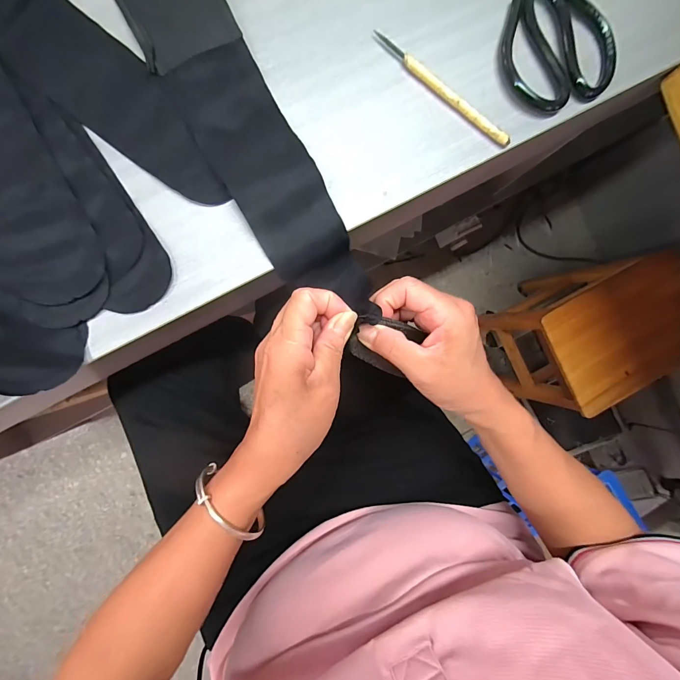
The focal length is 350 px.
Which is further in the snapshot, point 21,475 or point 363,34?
point 21,475

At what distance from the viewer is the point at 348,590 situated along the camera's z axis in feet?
0.929

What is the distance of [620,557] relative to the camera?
0.876ft

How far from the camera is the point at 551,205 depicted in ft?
3.787

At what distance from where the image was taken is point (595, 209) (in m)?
1.052

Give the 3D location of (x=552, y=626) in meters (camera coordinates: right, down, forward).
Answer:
(0.122, 0.164, 0.199)

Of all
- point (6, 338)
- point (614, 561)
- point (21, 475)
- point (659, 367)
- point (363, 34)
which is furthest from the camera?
point (21, 475)

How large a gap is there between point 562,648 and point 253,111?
411 millimetres

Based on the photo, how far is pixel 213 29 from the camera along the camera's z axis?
0.275m

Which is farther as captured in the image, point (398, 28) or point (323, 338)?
point (398, 28)

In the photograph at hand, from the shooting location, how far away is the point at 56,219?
25.7 cm

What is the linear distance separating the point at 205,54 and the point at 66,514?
3.689 feet

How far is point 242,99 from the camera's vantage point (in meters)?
0.280

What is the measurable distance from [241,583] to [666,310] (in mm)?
859

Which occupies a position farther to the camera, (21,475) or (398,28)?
(21,475)

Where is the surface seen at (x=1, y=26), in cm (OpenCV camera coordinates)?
(-24.6, -22.8, 25.3)

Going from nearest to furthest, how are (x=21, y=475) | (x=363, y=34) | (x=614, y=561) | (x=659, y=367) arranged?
(x=614, y=561)
(x=363, y=34)
(x=659, y=367)
(x=21, y=475)

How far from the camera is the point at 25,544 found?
0.909 metres

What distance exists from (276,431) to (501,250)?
1073 millimetres

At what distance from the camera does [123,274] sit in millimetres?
271

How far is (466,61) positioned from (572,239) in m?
1.078

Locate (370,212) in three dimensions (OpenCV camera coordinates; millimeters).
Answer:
(26, -109, 298)

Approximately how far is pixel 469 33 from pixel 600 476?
0.803 m
